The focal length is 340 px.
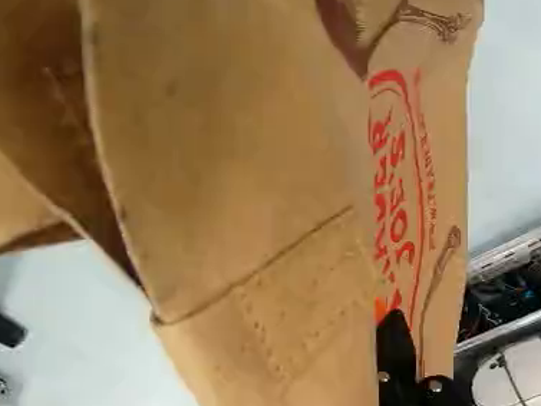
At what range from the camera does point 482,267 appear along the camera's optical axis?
2.042 ft

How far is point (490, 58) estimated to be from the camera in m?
0.62

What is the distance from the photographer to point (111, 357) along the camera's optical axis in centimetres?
111.7

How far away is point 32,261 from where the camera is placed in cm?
110.0

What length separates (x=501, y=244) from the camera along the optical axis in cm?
67.3

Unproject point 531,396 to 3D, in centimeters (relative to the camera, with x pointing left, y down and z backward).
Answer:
(-27.6, 20.8, -29.3)

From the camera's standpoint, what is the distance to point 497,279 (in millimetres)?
606

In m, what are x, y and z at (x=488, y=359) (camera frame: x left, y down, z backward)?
(-0.282, 0.205, -0.380)

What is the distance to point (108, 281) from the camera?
3.413ft

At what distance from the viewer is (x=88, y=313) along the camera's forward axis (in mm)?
1093

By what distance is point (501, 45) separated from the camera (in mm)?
605

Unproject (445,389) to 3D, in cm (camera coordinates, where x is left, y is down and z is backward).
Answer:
(-6.0, 6.5, -10.3)
